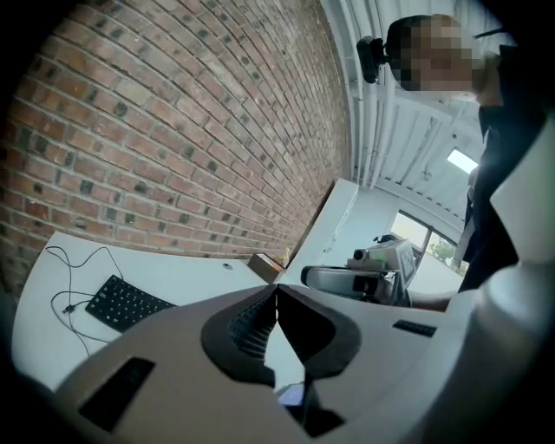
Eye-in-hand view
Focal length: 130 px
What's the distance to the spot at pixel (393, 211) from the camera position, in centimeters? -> Estimated at 223.0 centimeters.
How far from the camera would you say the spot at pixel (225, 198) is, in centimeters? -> The camera is 57.8 centimeters from the spot at pixel (225, 198).
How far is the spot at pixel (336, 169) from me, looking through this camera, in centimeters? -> Approximately 154.1 centimeters.
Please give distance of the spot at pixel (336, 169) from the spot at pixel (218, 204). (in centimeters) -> 154.5 centimeters
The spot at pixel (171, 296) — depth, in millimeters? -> It's about 293 millimeters away.
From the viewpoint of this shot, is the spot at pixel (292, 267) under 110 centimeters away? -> nope
